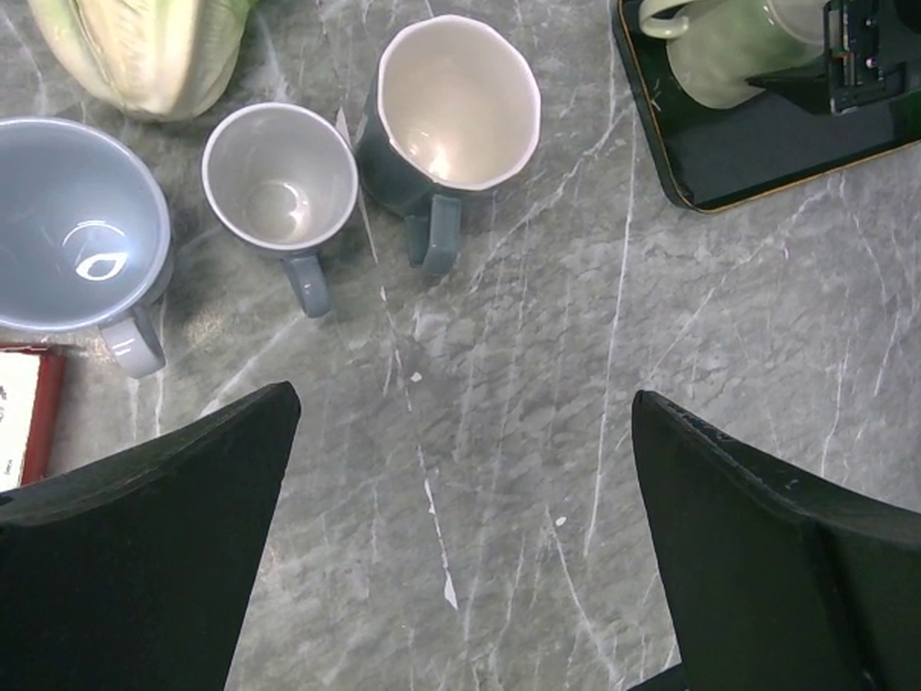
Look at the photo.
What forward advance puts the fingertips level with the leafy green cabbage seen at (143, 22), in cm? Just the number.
20
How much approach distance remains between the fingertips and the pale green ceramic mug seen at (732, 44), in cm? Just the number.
33
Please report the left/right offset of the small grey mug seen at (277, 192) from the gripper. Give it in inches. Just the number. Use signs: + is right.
-5
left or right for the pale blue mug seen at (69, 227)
left
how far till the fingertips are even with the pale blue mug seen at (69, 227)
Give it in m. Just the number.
0.14
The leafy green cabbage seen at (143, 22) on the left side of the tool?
yes
